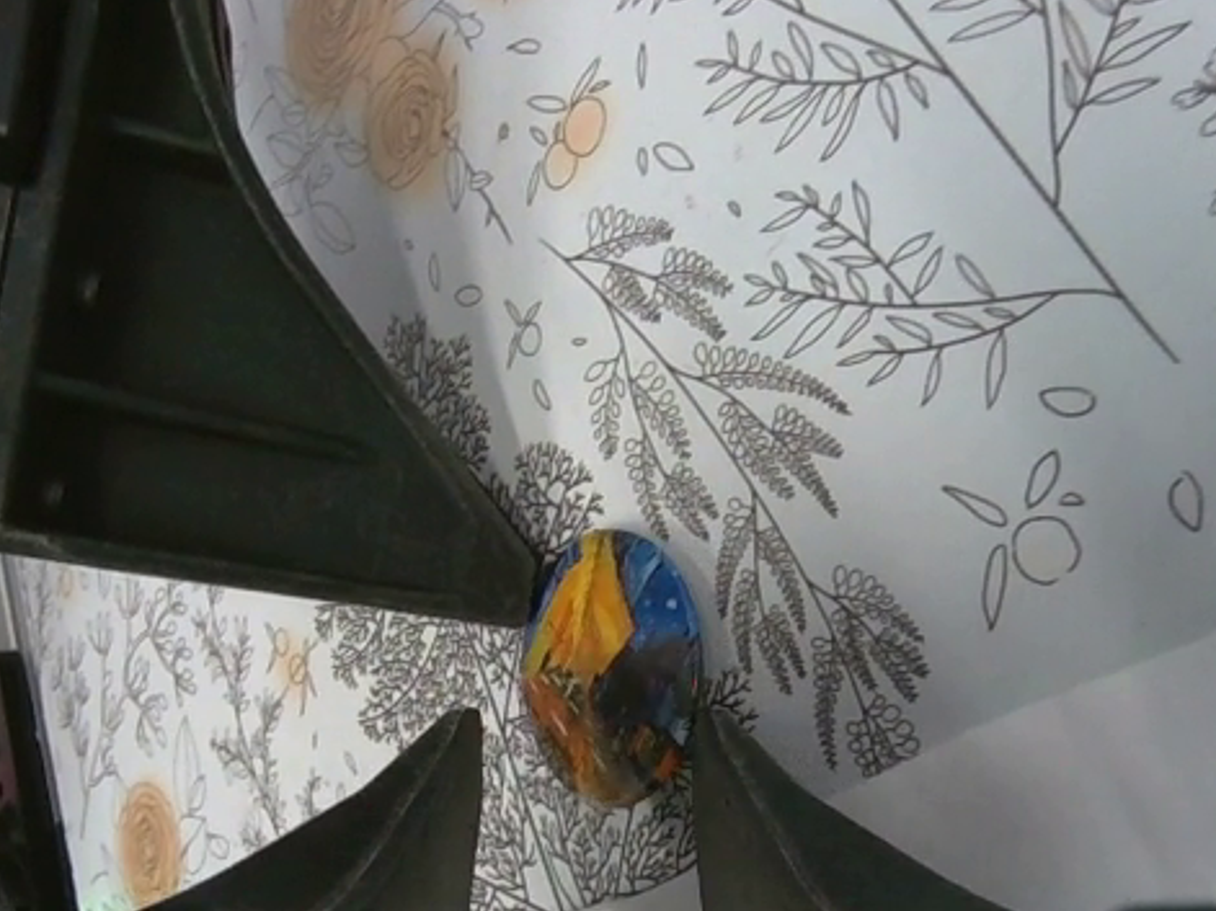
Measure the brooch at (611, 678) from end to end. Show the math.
Actual size ≈ 4.3 cm
Edge pixels: (611, 530), (611, 806)
Size in the image = 806 − 530 = 276 px
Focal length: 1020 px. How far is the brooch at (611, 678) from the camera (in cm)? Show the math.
Depth = focal length × actual size ÷ size in the image = 1020 × 4.3 ÷ 276 = 15.9 cm
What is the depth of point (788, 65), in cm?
14.6
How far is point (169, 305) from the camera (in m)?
0.148
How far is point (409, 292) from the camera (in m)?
0.204
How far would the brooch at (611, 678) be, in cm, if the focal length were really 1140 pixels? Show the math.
Depth = focal length × actual size ÷ size in the image = 1140 × 4.3 ÷ 276 = 17.8 cm
